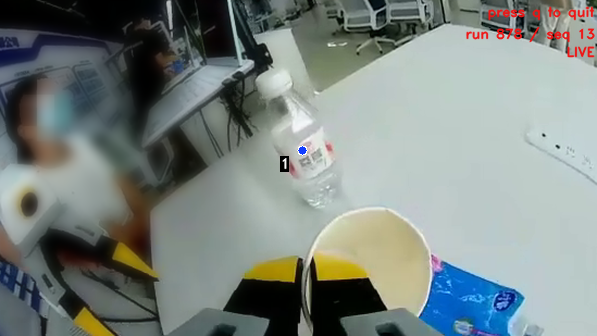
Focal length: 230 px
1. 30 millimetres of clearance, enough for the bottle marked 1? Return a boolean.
false
